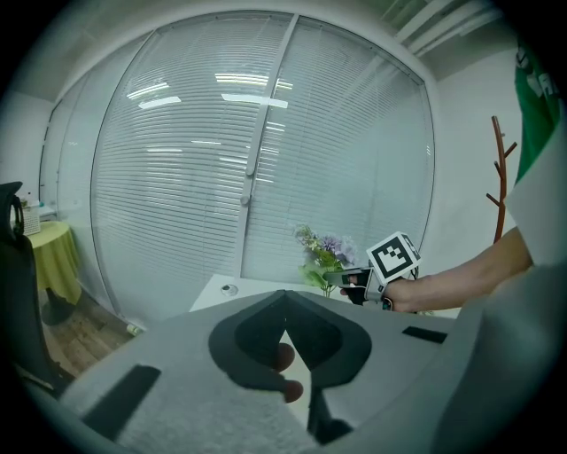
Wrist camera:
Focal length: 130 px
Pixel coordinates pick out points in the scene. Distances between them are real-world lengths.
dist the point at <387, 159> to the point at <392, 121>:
0.252 m.
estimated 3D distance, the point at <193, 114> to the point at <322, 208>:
0.683 m.
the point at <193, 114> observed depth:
0.398 m.
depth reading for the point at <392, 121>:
0.496 m.
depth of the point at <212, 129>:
0.424 m.
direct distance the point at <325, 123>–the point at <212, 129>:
0.466 m.
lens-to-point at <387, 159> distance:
0.530 m.
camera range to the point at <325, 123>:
0.473 m.
